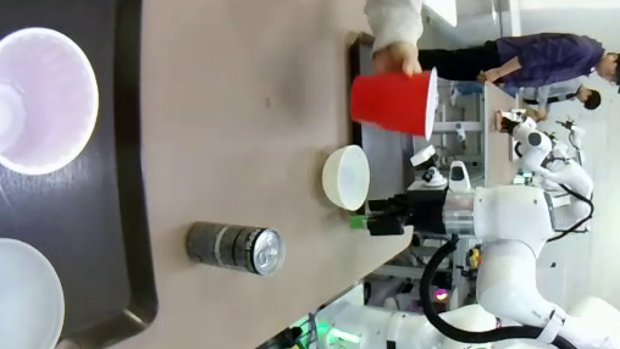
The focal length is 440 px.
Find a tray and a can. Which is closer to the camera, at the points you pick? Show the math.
Tray: at (81, 212), depth ~ 40.3 cm
Can: at (254, 249), depth ~ 49.9 cm
Compare the depths: 40.3 < 49.9
Closer to the camera: tray
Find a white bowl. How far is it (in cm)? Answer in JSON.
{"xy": [12, 286], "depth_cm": 31.8}
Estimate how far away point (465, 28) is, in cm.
473.7
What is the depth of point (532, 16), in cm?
460.1
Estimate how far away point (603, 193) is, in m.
4.738
